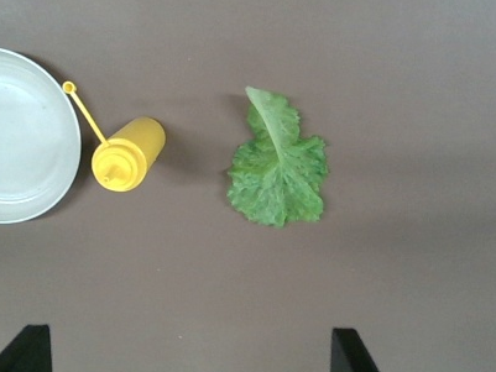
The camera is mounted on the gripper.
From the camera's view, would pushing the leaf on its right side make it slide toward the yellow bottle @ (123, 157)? Yes.
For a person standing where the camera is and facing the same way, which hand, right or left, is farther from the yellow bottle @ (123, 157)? Right.
